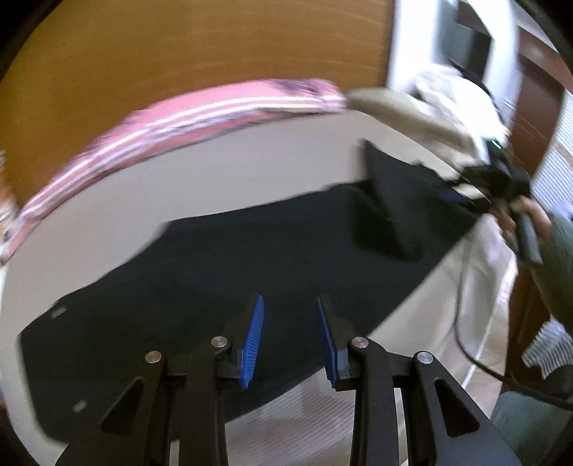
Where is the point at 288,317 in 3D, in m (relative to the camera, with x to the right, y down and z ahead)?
(0.001, 0.080, 0.217)

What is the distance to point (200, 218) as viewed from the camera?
0.926 ft

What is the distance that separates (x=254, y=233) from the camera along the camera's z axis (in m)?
0.280

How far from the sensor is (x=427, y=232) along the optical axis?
0.305m

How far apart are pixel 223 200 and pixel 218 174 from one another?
7.2cm

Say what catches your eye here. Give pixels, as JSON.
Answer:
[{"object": "small green light", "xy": [496, 144]}]

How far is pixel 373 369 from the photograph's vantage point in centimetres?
6.0

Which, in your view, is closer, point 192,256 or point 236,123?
point 192,256

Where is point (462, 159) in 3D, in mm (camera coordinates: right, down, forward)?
(671, -310, 605)

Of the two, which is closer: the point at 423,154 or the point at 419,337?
the point at 419,337

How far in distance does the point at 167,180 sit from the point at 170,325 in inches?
10.47

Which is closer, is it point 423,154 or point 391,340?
point 391,340

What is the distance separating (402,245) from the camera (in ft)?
0.935

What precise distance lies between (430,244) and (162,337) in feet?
1.243

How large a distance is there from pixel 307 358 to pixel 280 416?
0.211 ft

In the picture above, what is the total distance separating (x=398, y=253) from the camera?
276 millimetres

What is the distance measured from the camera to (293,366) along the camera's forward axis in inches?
7.35

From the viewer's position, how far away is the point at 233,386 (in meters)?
0.064
